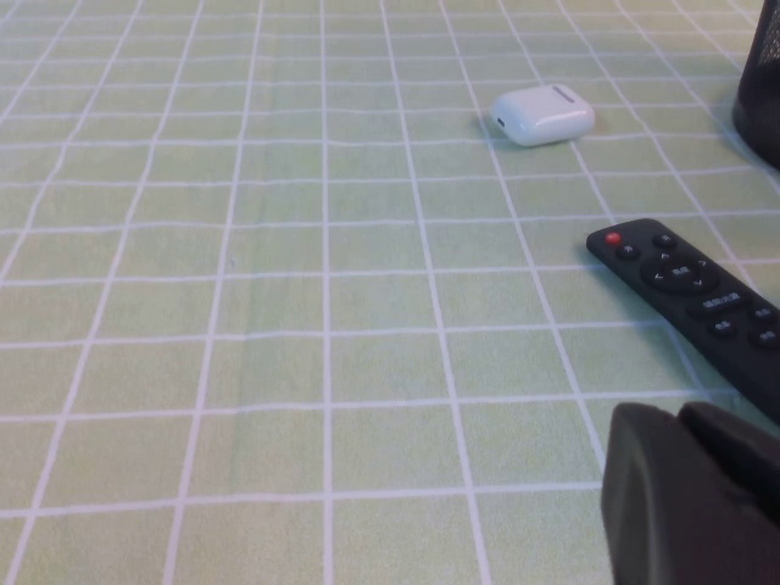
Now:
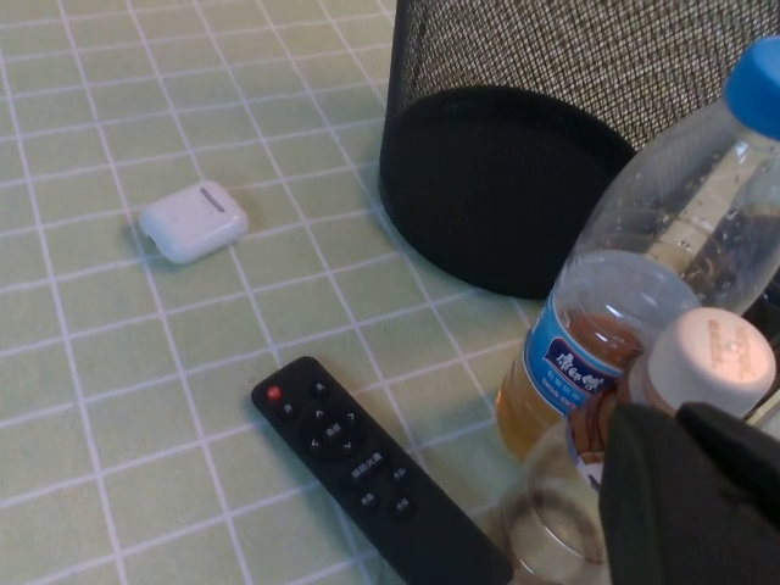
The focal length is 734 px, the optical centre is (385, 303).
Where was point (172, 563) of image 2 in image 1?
[493, 348]
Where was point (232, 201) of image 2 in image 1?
[581, 99]
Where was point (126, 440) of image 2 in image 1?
[458, 254]
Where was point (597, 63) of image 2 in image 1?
out of view
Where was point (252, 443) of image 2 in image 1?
[584, 279]
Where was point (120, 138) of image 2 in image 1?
[477, 67]
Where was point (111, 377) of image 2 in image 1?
[450, 210]
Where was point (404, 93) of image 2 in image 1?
[772, 32]
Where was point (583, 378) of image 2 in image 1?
out of view
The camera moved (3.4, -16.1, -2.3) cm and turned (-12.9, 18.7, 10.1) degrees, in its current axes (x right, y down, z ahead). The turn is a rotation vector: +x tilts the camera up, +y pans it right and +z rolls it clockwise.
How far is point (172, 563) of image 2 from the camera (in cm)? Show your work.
Match in image 1: (493, 348)
Lens distortion: small
Without the rotation = (493, 348) rotated by (12.9, -18.7, -10.1) degrees = (243, 182)
Shift in y = 182 - 563 = -381 px
Pixels from centre = 182 - 303 = -121 px
Depth = (focal length * move down - pixels from centre * move ahead) / shift = (734 * (-16.1) - (-121) * (-2.3)) / (-381) = (-11817.4 - 278.3) / (-381) = -12095.7 / (-381) = 31.7 cm
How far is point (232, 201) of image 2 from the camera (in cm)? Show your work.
Match in image 1: (581, 99)
Lens distortion: small
Without the rotation = (581, 99) rotated by (12.9, -18.7, -10.1) degrees = (287, -100)
Shift in y = -100 - 201 = -301 px
Pixels from centre = -100 - 303 = -403 px
Depth = (focal length * move down - pixels from centre * move ahead) / shift = (734 * (-16.1) - (-403) * (-2.3)) / (-301) = (-11817.4 - 926.9) / (-301) = -12744.3 / (-301) = 42.3 cm
